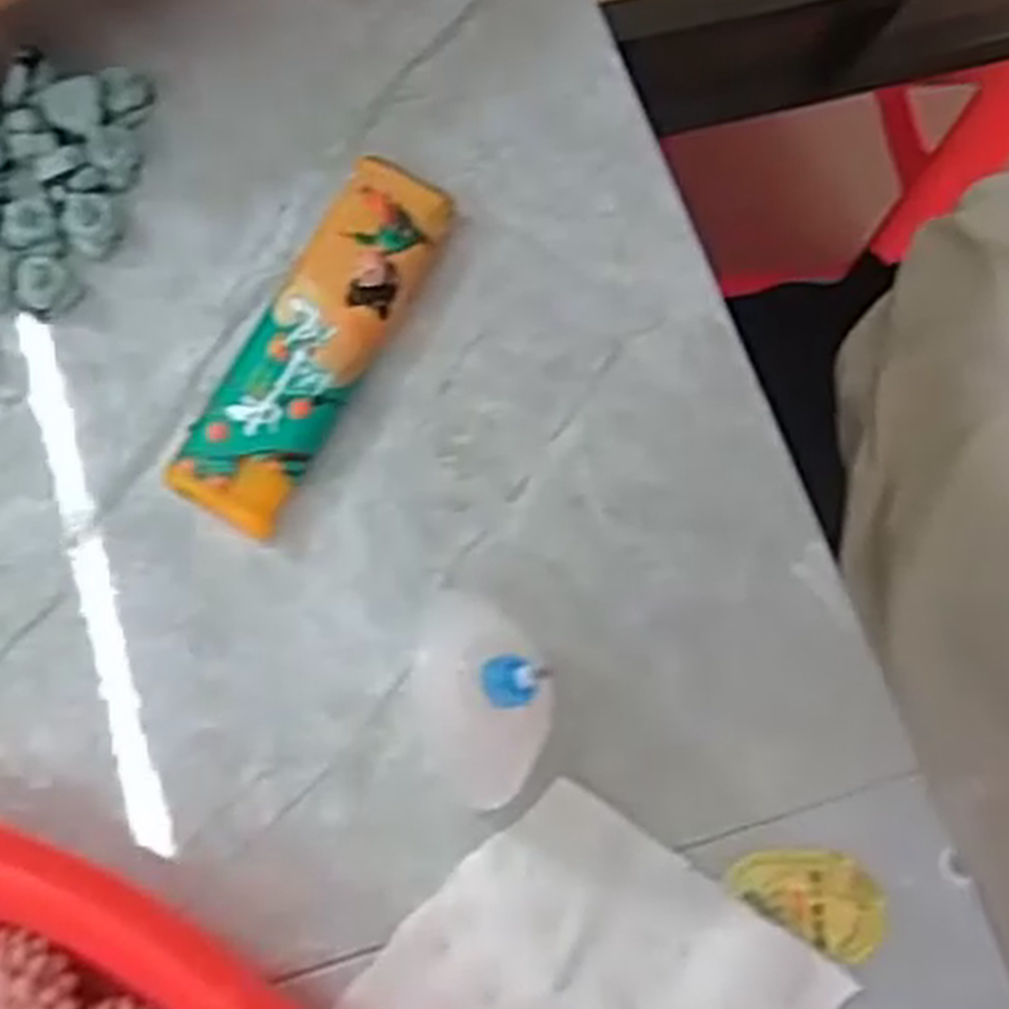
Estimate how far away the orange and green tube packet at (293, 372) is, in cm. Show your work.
Endpoints: (414, 175), (210, 517)
Physical size: about 7.9 cm
Size in the image = sqrt((414 - 210)^2 + (517 - 175)^2) = 398 px
Focal length: about 1280 px
Depth = focal length * physical size / size in the image = 1280 * 7.9 / 398 = 25.4 cm
